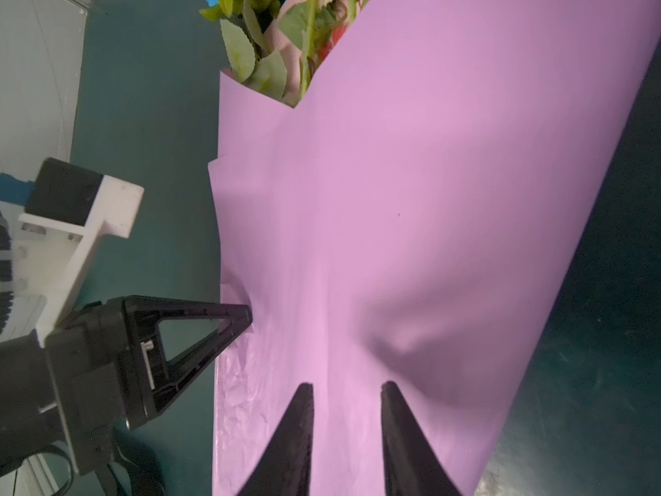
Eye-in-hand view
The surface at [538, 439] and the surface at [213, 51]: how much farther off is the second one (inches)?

6.5

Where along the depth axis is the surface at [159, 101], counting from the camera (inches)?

13.7

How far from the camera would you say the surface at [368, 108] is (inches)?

4.7

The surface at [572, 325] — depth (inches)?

4.7

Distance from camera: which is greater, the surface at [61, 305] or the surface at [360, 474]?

surface at [61, 305]

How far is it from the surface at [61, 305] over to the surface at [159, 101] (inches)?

11.3

